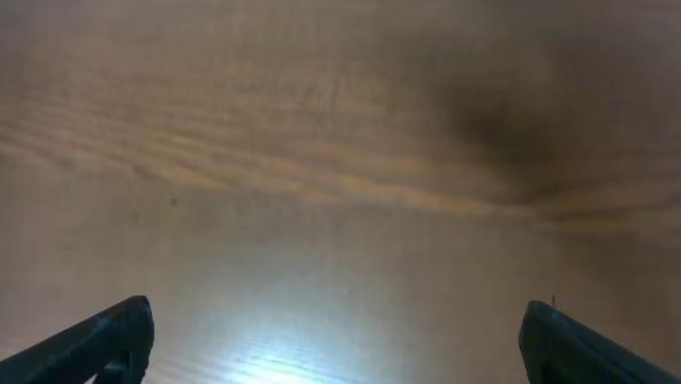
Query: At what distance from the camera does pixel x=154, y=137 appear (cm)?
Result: 34.7 cm.
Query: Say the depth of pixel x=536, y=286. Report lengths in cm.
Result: 28.2 cm.
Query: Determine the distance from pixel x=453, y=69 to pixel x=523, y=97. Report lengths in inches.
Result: 2.4 in.
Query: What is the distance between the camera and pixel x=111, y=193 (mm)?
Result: 344 mm.
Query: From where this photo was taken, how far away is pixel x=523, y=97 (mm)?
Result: 307 mm.
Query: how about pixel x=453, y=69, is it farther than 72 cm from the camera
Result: No.
